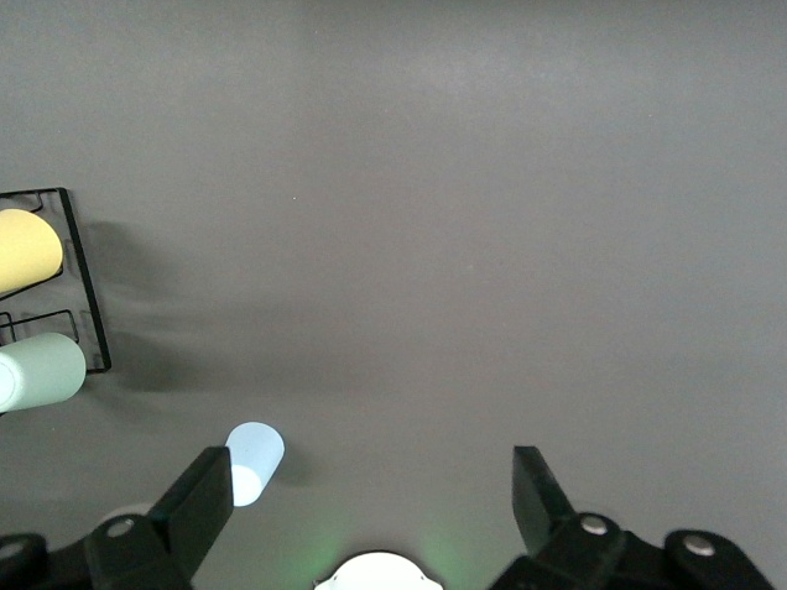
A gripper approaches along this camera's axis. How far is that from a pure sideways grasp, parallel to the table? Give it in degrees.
approximately 74°

